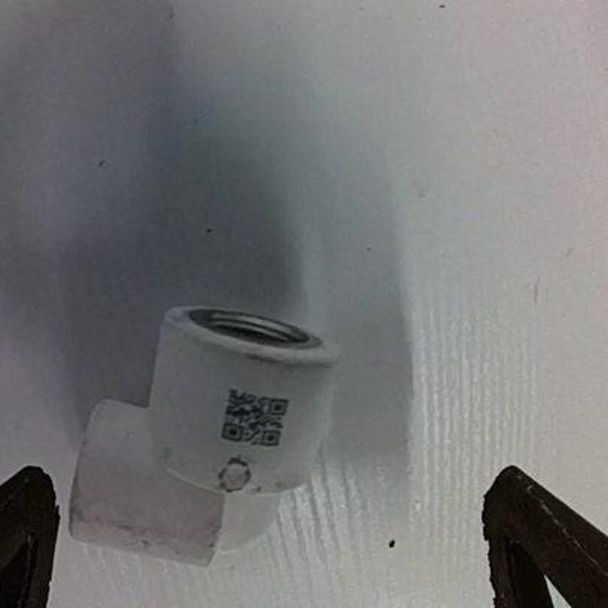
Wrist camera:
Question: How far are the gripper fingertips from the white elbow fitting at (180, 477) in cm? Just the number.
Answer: 2.0

